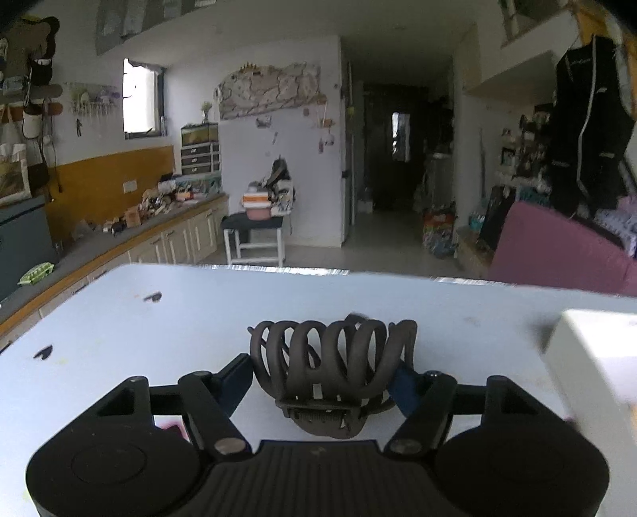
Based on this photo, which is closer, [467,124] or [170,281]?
[170,281]

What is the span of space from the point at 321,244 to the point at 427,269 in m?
0.979

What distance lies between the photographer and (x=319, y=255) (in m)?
2.464

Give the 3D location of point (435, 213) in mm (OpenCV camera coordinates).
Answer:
(1058, -689, 2473)

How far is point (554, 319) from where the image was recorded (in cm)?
27.3

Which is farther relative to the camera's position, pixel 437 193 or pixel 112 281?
pixel 437 193

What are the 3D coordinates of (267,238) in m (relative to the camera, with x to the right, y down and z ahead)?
(-0.434, -0.450, 2.516)

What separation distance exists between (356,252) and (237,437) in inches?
99.02

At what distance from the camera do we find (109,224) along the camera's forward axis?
163.2 centimetres

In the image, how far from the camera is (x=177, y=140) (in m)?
2.390

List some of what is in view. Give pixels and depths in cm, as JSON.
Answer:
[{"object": "pale table", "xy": [159, 318], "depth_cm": 29.8}]

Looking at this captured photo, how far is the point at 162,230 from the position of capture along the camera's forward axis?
1.728 m

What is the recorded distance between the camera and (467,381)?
0.210 m

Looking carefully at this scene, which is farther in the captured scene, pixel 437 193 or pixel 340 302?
pixel 437 193

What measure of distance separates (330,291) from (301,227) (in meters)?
2.352

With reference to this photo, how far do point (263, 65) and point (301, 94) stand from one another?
0.472 m

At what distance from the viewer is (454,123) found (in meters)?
2.177

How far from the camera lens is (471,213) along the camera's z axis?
7.292 feet
